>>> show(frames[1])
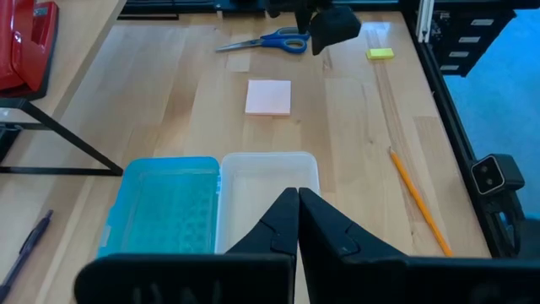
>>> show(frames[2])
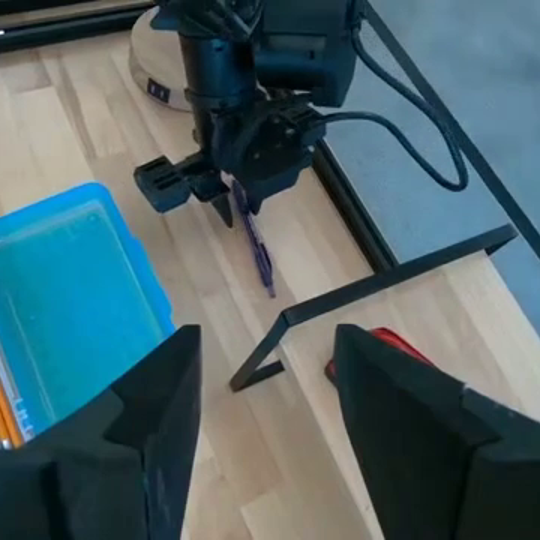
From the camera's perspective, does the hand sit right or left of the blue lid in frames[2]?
right
